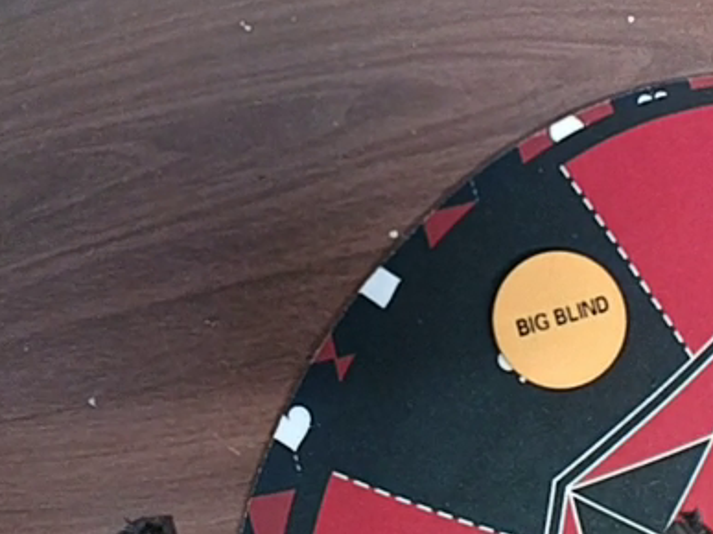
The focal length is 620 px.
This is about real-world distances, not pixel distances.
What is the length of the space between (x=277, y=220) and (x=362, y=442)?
0.086 m

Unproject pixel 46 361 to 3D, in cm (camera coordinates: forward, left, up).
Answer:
(22.1, 12.1, -3.7)

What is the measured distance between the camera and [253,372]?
0.708 ft

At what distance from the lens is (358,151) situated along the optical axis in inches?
9.09

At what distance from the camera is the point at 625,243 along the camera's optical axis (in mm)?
215

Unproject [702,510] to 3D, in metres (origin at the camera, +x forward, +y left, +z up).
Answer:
(0.192, -0.125, -0.092)

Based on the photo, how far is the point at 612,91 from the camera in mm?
231

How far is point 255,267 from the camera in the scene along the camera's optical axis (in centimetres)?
22.4

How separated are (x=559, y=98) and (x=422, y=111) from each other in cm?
5.5

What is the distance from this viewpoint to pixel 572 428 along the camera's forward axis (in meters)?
0.202

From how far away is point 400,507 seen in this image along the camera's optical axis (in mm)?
200

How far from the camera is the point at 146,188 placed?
0.233 metres

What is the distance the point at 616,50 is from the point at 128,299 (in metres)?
0.221

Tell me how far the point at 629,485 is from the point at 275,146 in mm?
181

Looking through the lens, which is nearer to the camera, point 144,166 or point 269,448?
point 269,448

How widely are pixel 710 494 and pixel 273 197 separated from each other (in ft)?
0.650

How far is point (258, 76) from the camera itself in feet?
0.789

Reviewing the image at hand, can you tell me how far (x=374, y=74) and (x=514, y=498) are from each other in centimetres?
16.7

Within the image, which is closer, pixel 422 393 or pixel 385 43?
pixel 422 393

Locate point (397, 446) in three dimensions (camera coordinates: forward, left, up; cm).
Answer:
(20.5, -1.3, -6.1)

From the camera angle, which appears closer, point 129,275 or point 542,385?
point 542,385
